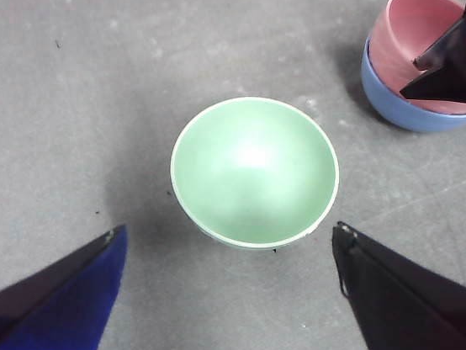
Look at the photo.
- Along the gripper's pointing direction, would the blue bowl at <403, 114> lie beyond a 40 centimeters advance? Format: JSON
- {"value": false}
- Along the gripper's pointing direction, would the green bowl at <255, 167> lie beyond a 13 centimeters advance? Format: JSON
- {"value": true}
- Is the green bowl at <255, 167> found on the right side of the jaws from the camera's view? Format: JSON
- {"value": true}
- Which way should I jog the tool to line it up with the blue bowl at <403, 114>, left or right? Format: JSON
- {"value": "right"}
